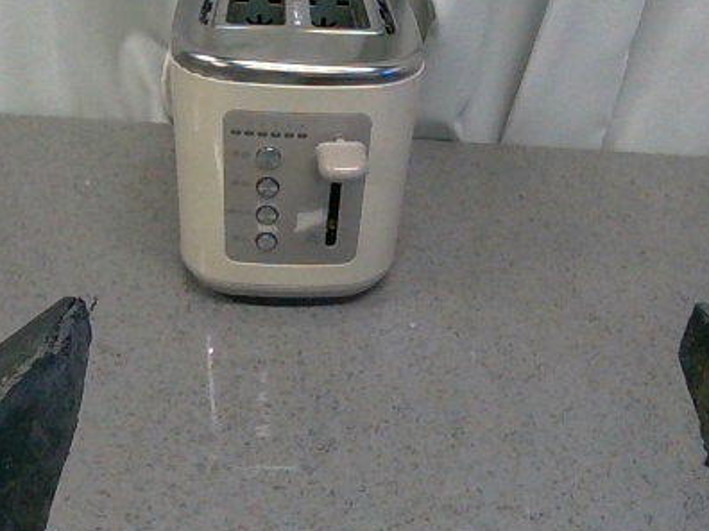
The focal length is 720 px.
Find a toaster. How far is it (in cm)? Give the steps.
Location: (296, 61)
Edges: (172, 119), (414, 119)
Span in pixels = 414 - 172 = 242 px
Real span ≈ 14.2 cm
Distance from the camera = focal length · real span / span in pixels = 720 · 14.2 / 242 = 42.2 cm
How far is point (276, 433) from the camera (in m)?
0.405
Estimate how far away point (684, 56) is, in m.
0.645
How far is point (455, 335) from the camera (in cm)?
48.0
